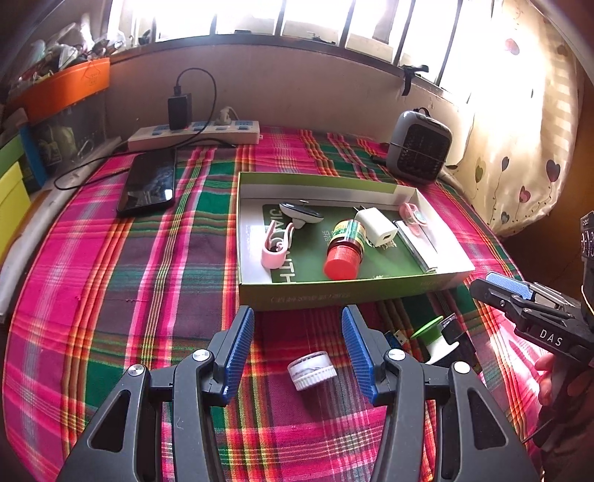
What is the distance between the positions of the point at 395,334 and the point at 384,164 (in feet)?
1.20

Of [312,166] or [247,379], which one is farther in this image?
[312,166]

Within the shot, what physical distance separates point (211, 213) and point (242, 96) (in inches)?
13.35

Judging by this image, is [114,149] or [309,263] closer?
[309,263]

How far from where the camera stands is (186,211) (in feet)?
0.73

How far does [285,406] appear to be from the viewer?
0.12 metres

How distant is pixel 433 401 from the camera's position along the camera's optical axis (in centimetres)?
13.3

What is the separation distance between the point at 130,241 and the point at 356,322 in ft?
0.72

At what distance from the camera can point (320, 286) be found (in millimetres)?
153

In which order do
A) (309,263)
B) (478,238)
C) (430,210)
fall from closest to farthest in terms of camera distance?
(309,263) < (430,210) < (478,238)

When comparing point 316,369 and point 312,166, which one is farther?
point 312,166

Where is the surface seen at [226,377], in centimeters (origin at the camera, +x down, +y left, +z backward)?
(4.4, 2.5, -6.9)

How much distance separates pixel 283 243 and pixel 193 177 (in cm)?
18.1

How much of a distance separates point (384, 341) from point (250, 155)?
333mm

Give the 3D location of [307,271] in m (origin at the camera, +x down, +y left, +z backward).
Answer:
(0.017, -0.009, -0.199)

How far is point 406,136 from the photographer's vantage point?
0.33 m

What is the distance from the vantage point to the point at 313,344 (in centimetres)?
15.9

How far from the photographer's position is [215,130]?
1.137 feet

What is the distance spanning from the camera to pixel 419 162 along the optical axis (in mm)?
359

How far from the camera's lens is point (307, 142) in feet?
1.39

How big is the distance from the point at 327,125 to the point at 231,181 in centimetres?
32.9

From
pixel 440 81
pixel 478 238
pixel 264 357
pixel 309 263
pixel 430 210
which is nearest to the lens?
pixel 264 357

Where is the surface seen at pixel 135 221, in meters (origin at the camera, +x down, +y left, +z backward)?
(-0.034, 0.178, -0.206)
